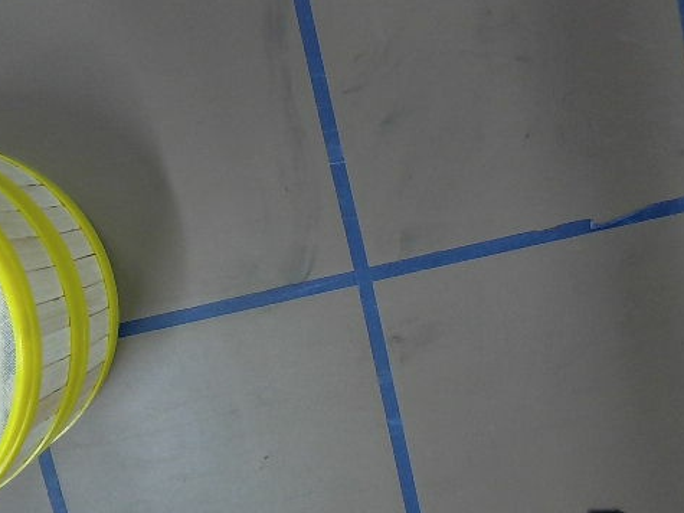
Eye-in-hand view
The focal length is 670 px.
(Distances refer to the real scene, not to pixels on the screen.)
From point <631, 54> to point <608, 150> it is 6.1 cm.
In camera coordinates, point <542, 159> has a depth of 43.5 cm.
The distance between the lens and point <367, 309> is 44.5 cm.
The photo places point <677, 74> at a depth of 42.9 cm.
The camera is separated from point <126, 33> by 42.7 cm.
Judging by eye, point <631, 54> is 42.8 cm from the camera.
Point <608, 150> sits 43.4 cm from the camera.
